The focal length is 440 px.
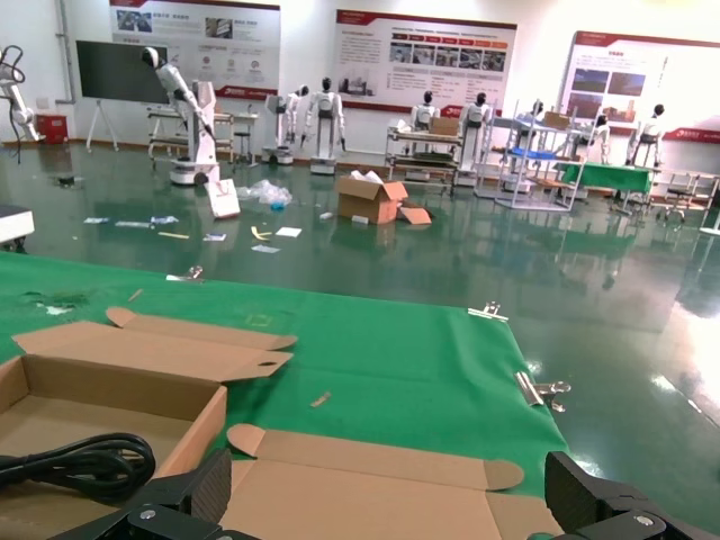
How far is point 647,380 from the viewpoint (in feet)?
6.927

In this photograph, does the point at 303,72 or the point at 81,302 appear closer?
the point at 81,302

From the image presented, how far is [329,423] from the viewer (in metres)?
0.499

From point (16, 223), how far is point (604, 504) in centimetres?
326.9

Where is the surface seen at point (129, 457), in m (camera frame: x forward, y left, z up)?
(0.393, 0.209, -0.166)

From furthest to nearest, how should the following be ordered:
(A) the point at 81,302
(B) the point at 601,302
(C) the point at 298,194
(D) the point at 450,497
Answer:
1. (C) the point at 298,194
2. (B) the point at 601,302
3. (A) the point at 81,302
4. (D) the point at 450,497

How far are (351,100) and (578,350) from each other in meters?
4.935

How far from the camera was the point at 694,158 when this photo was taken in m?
5.815

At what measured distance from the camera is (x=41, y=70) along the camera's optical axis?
5.844 metres

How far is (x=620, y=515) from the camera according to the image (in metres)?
0.112

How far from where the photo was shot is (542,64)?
5784mm

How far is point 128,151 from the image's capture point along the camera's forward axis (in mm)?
6472

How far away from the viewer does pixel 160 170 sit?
564.3 cm

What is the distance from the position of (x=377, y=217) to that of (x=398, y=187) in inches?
17.51

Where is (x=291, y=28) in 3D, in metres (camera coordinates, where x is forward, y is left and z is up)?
(5.915, 0.952, 3.303)

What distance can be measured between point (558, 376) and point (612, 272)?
6.430ft

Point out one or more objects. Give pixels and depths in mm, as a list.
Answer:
- torn cardboard carton (371, 200): 4313 mm

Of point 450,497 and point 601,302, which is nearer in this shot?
point 450,497
